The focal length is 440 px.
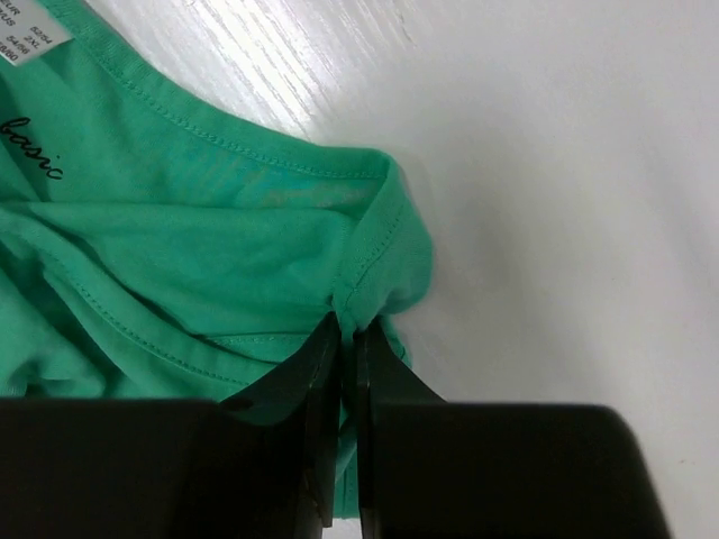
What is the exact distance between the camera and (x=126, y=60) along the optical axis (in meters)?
0.126

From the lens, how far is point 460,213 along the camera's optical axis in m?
0.142

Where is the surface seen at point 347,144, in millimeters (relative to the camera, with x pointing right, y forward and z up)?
(-7, 135, 37)

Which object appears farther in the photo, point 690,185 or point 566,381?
point 566,381

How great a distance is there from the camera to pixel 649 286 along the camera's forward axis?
5.98 inches

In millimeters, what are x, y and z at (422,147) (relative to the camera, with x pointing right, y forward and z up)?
(16, 136, 37)

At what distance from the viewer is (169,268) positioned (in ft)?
0.448

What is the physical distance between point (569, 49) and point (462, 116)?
1.42 inches

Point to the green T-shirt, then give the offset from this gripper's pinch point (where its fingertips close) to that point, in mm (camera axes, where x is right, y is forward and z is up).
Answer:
(203,236), offset (-44, -16, 28)

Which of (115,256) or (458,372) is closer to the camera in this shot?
(115,256)

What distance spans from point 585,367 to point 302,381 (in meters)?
0.119

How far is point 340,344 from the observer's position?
12.5cm

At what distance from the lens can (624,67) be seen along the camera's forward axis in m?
0.131

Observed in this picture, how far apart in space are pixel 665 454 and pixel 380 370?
0.150 m

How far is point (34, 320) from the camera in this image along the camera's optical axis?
0.130 metres

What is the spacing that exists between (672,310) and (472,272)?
75 mm

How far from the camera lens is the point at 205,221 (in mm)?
132

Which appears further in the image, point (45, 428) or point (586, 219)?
point (586, 219)

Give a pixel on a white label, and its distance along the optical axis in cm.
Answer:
(24,32), 12.1 cm
